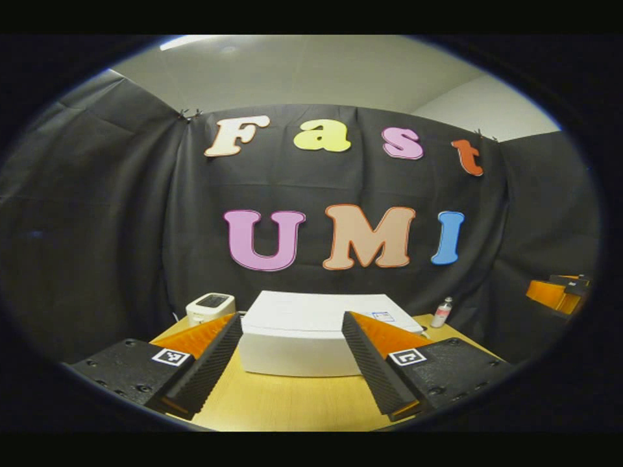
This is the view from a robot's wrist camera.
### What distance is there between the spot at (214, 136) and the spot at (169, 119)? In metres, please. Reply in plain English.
approx 0.292 m

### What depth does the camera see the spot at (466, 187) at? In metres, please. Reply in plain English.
I'd estimate 0.729 m.

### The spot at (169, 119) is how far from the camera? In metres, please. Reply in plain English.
Depth: 0.705 m.

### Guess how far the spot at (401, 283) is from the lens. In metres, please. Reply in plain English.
Estimated at 0.775 m.

